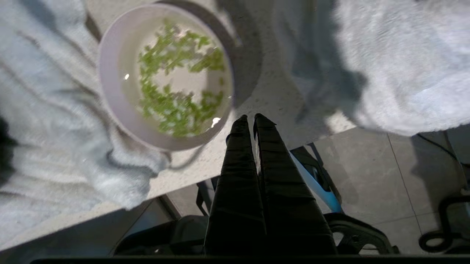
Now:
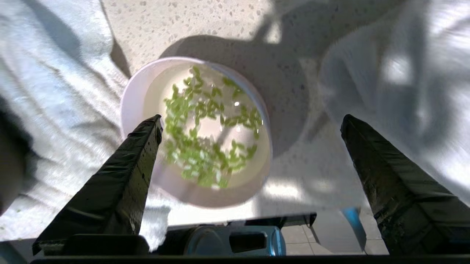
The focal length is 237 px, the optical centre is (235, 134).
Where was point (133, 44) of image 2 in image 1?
[105, 16]
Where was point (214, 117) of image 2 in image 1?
[183, 65]
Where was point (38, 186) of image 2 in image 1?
[14, 177]
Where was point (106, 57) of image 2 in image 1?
[81, 26]
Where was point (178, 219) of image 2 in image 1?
[160, 187]
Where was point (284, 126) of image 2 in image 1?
[245, 72]
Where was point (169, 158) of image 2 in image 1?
[146, 113]
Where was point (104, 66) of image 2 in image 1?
[80, 34]
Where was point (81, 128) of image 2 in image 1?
[60, 93]
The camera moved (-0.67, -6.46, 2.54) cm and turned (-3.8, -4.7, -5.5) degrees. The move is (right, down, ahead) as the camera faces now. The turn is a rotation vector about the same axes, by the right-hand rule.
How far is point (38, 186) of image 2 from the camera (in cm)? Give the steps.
In image 1: (14, 177)
Lens distortion: small
With the camera's turn undone = (14, 177) rotated by (3.8, 4.7, 5.5) degrees = (47, 140)
Shift in y = 140 - 186 = -46 px
Pixels from centre = 140 - 134 = 6 px
Depth = (focal length * move down - pixels from centre * move ahead) / shift = (237 * (-6.46) - 6 * 2.54) / (-46) = (-1531.02 - 15.24) / (-46) = -1546.26 / (-46) = 33.6 cm
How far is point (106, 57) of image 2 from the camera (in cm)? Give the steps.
In image 1: (81, 26)
Lens distortion: small
With the camera's turn undone = (81, 26) rotated by (3.8, 4.7, 5.5) degrees = (114, -1)
Shift in y = -1 - 57 = -58 px
Pixels from centre = -1 - 134 = -135 px
Depth = (focal length * move down - pixels from centre * move ahead) / shift = (237 * (-6.46) - (-135) * 2.54) / (-58) = (-1531.02 - (-342.9)) / (-58) = -1188.12 / (-58) = 20.5 cm
